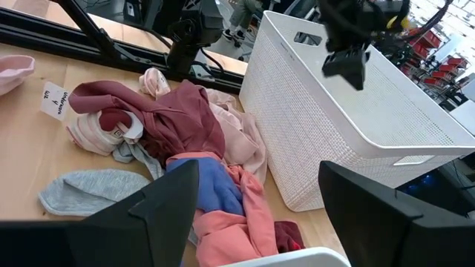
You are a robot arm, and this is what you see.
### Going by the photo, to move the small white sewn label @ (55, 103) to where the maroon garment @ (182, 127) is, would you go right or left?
right

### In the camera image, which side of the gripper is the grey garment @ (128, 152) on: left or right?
left

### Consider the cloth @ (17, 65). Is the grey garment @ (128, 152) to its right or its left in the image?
right

